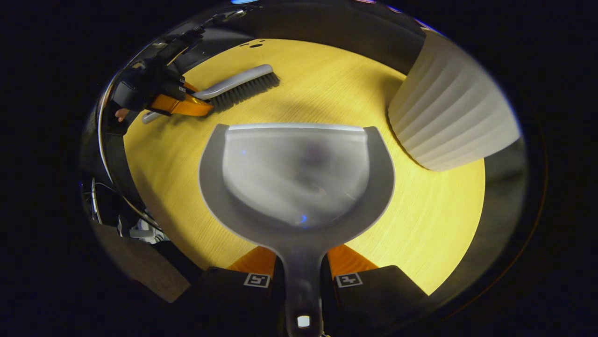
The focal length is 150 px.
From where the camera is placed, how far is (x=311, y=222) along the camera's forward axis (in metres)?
0.15

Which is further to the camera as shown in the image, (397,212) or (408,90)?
(397,212)

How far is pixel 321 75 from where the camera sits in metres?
0.24

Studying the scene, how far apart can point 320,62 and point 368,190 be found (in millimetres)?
331

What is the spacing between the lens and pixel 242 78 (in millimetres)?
187

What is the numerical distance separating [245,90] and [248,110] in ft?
0.15

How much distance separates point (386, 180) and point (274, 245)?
0.13 meters

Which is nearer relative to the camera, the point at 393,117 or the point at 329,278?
the point at 329,278

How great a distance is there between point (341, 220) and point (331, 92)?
0.24 m

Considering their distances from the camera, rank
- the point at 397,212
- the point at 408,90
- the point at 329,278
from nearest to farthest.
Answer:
1. the point at 329,278
2. the point at 408,90
3. the point at 397,212

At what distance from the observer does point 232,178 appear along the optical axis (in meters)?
0.16

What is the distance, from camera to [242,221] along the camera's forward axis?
0.13 meters

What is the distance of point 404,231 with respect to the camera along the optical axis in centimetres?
17.0

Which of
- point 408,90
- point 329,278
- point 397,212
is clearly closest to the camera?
point 329,278

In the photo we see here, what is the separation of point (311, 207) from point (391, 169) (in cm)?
9.8

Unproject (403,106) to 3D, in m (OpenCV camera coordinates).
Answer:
(0.149, -0.107, 0.157)

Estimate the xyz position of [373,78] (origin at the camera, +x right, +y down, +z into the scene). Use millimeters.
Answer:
(169, -242, 246)

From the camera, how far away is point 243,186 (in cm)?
16.2

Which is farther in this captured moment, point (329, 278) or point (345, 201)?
point (345, 201)

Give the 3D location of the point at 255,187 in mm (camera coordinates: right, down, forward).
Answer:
(-50, 20, 163)

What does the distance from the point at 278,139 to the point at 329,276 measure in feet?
0.54

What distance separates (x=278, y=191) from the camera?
6.45 inches

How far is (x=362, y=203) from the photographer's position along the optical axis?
5.92 inches
